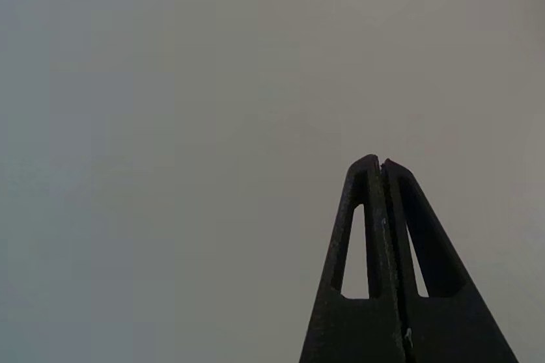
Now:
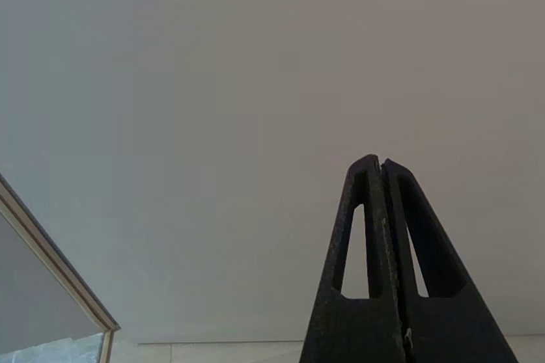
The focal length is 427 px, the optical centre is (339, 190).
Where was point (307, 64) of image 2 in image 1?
[224, 355]
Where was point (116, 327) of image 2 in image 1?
out of view
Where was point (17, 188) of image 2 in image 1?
out of view
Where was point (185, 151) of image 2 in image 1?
out of view
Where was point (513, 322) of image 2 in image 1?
out of view
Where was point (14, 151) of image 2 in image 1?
out of view
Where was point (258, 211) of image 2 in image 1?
out of view
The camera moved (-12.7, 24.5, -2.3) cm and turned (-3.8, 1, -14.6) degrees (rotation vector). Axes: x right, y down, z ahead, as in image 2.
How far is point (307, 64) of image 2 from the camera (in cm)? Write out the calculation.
Same point in image 1: (224, 355)
Lens distortion: small
With the camera's turn undone = (224, 355) rotated by (3.8, -1, 14.6) degrees = (185, 290)
Parallax in y = 290 − 64 = 226 px
Pixels from centre = 290 − 190 = 100 px
Depth = (focal length × move down − pixels from centre × move ahead) ÷ parallax = (427 × 24.5 − 100 × (-2.3)) ÷ 226 = (10461.5 − (-230)) ÷ 226 = 10691.5 ÷ 226 = 47.3 cm
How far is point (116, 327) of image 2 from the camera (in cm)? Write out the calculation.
Same point in image 1: out of view, so can't triangulate
Estimated depth ≈ 91.1 cm
